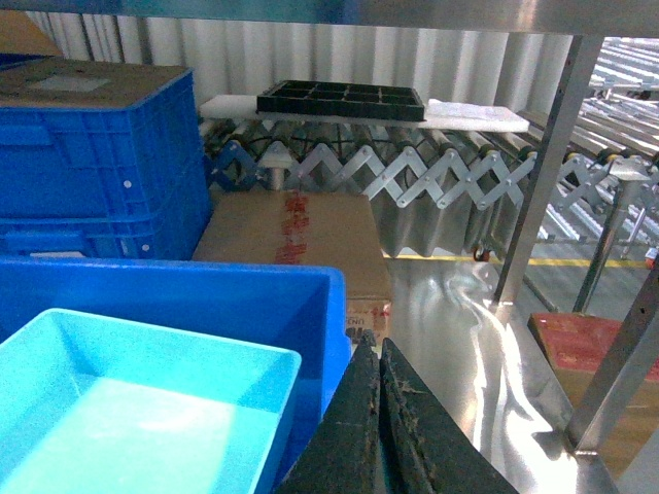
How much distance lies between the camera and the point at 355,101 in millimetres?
1134

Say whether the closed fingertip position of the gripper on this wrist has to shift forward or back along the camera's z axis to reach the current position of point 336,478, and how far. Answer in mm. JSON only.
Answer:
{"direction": "back", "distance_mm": 41}

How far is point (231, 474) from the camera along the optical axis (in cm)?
43.2

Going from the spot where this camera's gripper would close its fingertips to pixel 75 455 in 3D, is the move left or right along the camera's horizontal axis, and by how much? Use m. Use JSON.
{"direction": "left", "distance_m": 0.294}

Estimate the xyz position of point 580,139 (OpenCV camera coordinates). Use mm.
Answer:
(682, -328, 1149)

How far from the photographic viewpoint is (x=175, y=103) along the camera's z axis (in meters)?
0.737

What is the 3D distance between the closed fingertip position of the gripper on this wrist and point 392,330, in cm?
83.1

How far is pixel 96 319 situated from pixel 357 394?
50.1 centimetres

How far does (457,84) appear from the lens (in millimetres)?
1485

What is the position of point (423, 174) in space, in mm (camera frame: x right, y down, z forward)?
(225, -212, 1070)

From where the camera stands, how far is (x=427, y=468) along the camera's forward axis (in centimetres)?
6.2

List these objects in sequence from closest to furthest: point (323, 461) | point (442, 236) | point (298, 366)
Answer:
point (323, 461)
point (298, 366)
point (442, 236)

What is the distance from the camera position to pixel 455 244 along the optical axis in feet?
5.891

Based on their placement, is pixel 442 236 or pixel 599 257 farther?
pixel 442 236

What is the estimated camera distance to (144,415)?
0.491 m

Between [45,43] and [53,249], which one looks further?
[45,43]

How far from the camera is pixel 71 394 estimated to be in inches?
20.08

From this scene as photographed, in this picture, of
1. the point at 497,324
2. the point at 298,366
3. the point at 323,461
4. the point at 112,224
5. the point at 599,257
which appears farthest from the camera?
the point at 599,257

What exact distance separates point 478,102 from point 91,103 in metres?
1.328

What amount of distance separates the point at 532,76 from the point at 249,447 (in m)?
1.577

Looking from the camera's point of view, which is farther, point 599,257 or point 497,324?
point 599,257

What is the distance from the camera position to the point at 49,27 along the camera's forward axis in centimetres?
138.0

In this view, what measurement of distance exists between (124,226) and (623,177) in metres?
1.132

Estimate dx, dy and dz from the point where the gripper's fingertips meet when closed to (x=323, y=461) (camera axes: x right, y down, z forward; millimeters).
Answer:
(-11, 9, -38)

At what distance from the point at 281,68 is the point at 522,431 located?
55.11 inches

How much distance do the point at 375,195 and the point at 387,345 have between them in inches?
39.92

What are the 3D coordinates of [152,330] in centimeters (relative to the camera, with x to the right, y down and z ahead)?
(-21.3, 8.7, 47.8)
